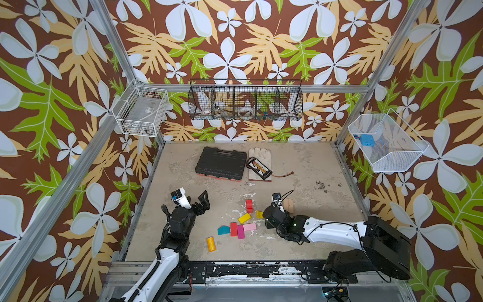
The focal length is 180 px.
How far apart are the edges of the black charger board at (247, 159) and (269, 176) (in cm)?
16.1
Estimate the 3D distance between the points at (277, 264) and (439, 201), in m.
0.613
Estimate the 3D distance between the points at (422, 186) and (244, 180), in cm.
74.1
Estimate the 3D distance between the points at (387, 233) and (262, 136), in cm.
88.2
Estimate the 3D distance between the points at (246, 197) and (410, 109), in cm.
79.2
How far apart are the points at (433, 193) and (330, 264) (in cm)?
42.9
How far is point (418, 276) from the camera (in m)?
0.691
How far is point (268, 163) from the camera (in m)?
1.105
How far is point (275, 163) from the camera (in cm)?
111.0
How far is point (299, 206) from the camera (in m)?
0.953
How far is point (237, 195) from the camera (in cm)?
98.5
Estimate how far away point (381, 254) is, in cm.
42.2
